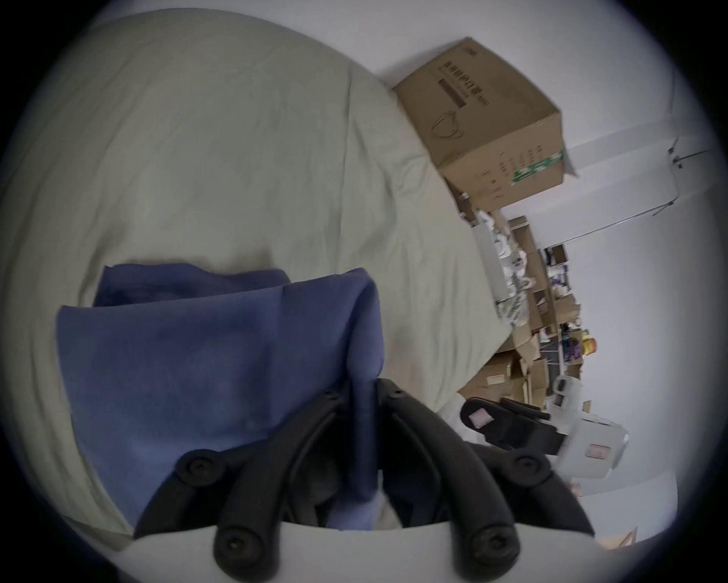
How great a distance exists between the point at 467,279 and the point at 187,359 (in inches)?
21.30

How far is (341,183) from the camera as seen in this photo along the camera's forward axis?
258 millimetres

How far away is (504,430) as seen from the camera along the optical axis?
0.17 metres

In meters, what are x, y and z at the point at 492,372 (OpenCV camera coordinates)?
(0.722, 0.451, 1.023)

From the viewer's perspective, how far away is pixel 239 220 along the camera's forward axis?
15.8 centimetres

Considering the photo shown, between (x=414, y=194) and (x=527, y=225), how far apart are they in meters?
1.50

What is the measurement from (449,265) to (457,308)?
9.3 centimetres

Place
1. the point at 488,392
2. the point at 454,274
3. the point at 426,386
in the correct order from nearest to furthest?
1. the point at 426,386
2. the point at 454,274
3. the point at 488,392

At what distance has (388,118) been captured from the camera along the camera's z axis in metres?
0.47

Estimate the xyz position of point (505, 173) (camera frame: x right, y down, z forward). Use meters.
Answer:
(0.534, -0.450, 0.618)

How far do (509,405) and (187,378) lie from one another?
283 millimetres

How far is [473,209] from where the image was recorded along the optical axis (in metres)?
0.82

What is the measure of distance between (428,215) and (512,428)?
0.40m

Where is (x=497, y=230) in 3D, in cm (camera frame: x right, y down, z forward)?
(51.8, -24.0, 71.6)

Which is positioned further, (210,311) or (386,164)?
(386,164)

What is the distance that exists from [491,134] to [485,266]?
44.8cm

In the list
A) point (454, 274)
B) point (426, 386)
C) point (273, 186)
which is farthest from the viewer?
point (454, 274)

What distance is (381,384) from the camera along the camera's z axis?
0.307 feet

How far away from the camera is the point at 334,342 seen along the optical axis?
10.6 cm

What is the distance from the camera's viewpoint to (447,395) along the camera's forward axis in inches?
12.18

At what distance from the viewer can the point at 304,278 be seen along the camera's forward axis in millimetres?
189

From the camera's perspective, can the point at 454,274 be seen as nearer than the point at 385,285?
No

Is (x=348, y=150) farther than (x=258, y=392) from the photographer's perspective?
Yes
